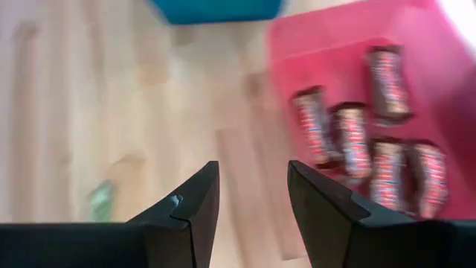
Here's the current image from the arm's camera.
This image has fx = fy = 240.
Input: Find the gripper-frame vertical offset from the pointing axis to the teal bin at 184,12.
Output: 3.6 inches up.
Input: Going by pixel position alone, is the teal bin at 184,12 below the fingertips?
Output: Nope.
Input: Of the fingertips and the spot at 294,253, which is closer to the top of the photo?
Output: The fingertips.
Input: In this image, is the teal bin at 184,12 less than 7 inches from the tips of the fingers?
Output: Nope.
